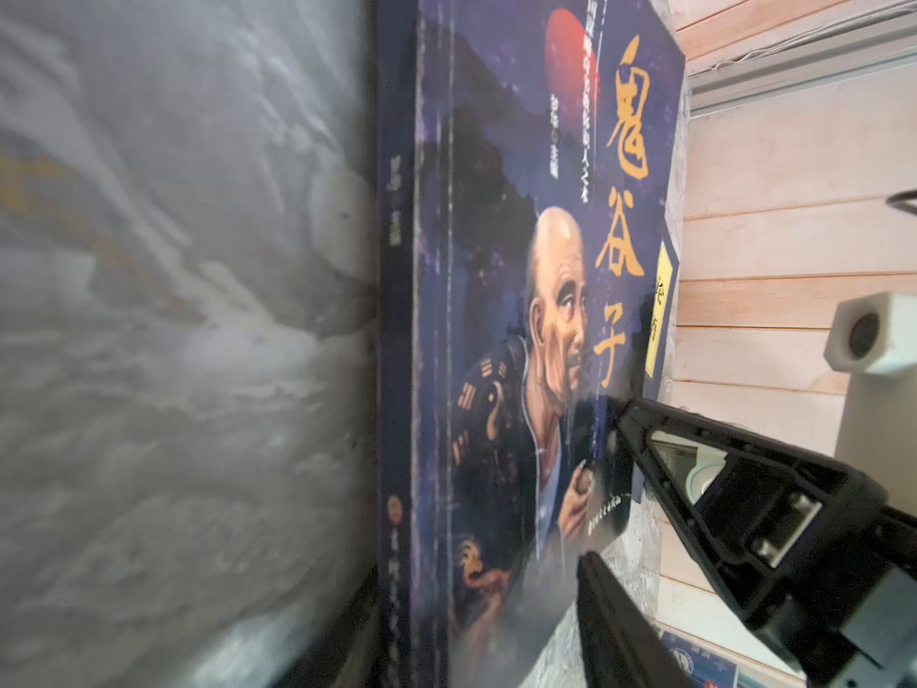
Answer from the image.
[request] Sideways distance, fingertips to the dark portrait book at (527,96)? Spell it out.
[reply] Right: one centimetre
[request] Estimate depth: the dark portrait book at (527,96). Spell it out.
[reply] Ten centimetres
